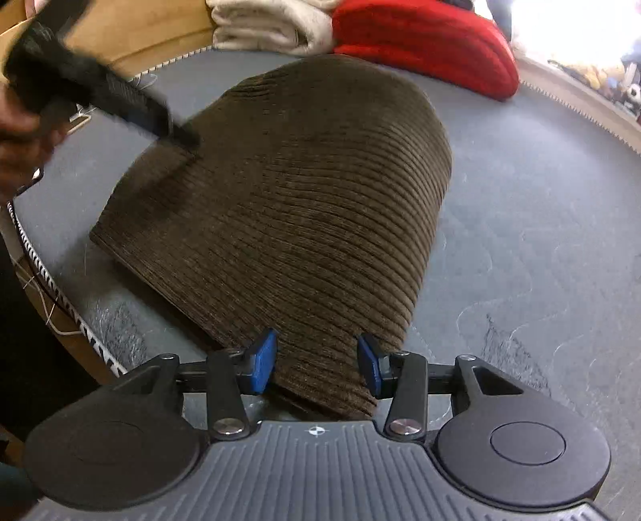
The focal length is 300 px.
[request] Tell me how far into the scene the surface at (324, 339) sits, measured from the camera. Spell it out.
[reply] sixteen centimetres
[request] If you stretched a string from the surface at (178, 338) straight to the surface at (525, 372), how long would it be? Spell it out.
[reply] twenty-nine centimetres
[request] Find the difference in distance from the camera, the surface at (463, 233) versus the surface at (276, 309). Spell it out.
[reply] thirteen centimetres
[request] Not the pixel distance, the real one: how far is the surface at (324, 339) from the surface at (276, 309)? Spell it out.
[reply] three centimetres
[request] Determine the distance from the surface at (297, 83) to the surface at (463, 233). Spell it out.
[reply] twenty-four centimetres
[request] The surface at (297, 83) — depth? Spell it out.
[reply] twenty-two centimetres
